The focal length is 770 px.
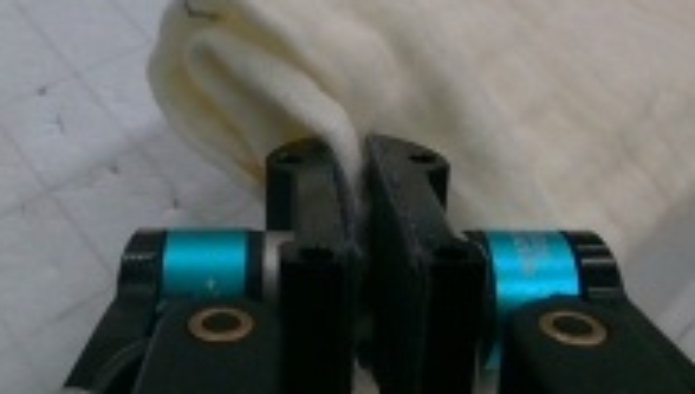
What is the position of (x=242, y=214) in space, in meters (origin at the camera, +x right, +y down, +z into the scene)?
(-0.020, 0.003, 0.146)

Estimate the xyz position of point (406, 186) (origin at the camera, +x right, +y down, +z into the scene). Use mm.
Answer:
(7, -1, 96)

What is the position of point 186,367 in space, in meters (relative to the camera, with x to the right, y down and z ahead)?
(-0.014, 0.014, 0.065)

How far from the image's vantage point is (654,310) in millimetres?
160

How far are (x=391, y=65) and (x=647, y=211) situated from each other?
5.7cm

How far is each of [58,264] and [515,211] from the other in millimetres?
82

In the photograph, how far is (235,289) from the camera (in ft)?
0.275

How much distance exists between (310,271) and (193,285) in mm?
13

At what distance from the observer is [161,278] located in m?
0.083

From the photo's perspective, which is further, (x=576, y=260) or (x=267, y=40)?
(x=267, y=40)

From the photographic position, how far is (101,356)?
0.237 ft

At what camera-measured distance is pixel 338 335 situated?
0.083 m

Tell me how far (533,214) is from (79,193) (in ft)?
0.276

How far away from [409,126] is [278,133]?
0.025 metres

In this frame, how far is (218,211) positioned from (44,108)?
4.4cm

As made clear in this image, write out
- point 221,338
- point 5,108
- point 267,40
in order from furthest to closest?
1. point 5,108
2. point 267,40
3. point 221,338

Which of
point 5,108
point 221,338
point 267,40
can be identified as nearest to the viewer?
point 221,338

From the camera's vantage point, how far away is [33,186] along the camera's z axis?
143 mm

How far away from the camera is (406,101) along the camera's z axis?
0.460ft

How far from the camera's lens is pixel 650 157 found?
0.517 ft

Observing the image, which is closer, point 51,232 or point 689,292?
point 51,232

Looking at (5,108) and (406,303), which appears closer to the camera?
(406,303)

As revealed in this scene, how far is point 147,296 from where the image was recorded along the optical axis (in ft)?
0.266
